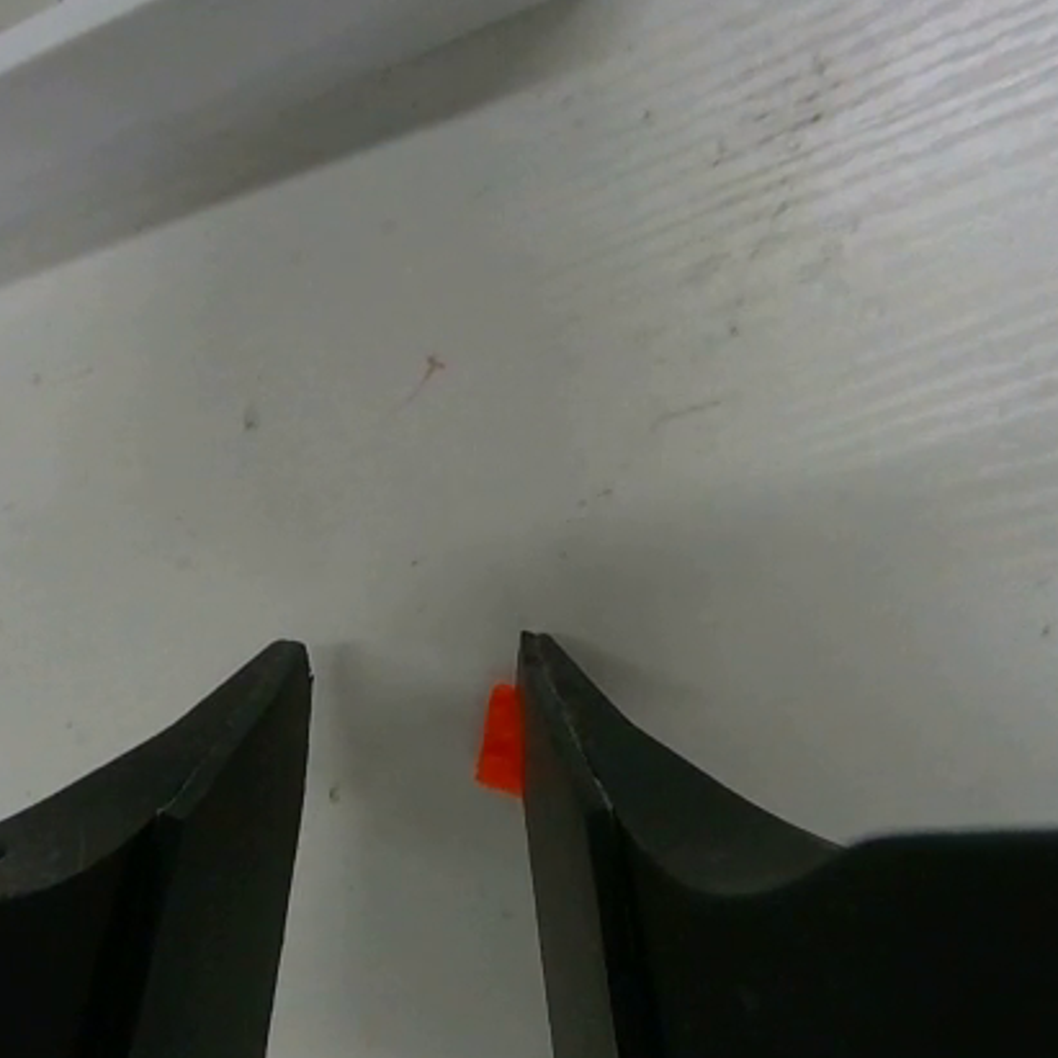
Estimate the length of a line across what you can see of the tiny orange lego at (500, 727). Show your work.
Actual size ≈ 1.6 cm
Opposite edges: (500, 686), (500, 791)
Size in pixels = 791 - 686 = 105 px
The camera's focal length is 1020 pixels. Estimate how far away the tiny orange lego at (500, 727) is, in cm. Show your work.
Depth = focal length · actual size / size in pixels = 1020 · 1.6 / 105 = 15.5 cm
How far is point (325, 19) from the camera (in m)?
0.13
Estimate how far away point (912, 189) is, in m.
0.13
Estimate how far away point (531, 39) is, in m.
0.14
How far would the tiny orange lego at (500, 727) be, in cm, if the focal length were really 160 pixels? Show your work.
Depth = focal length · actual size / size in pixels = 160 · 1.6 / 105 = 2.4 cm
